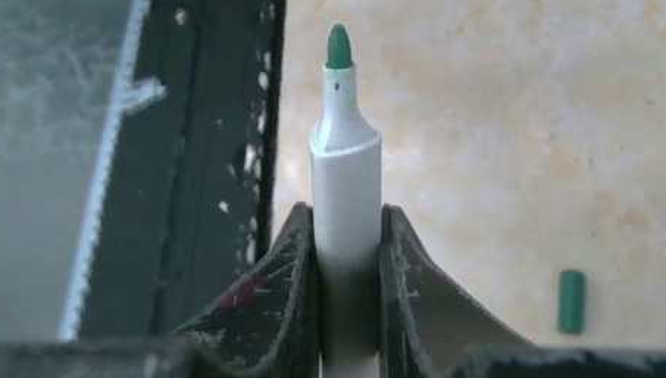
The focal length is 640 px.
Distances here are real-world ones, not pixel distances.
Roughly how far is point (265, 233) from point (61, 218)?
154mm

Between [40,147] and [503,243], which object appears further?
[40,147]

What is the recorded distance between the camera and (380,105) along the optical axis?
1.344 ft

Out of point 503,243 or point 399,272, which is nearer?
point 399,272

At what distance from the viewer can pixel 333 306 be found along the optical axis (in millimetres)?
90

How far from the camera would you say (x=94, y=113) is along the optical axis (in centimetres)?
48.2

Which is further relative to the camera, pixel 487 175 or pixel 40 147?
pixel 40 147

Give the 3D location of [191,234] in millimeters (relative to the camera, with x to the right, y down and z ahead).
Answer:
(-89, 28, 414)

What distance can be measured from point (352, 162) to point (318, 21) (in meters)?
0.366

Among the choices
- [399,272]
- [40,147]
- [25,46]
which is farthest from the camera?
[25,46]

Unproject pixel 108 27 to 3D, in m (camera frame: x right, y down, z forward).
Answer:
(-0.182, -0.132, 0.517)

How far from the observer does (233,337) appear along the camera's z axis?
7.8 cm

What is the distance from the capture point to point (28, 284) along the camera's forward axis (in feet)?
1.446

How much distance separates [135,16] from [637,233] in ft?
1.315

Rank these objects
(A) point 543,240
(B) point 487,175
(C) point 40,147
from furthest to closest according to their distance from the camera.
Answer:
(C) point 40,147
(B) point 487,175
(A) point 543,240

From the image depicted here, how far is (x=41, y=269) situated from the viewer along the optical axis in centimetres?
44.2

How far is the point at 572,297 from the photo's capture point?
0.318 m

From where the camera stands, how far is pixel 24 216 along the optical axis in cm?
46.5

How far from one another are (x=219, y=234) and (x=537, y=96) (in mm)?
214

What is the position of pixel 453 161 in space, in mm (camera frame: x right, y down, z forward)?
(72, -17, 376)

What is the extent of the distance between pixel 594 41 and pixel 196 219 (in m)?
0.274

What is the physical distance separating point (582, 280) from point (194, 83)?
0.296m

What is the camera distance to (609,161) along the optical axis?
1.130ft
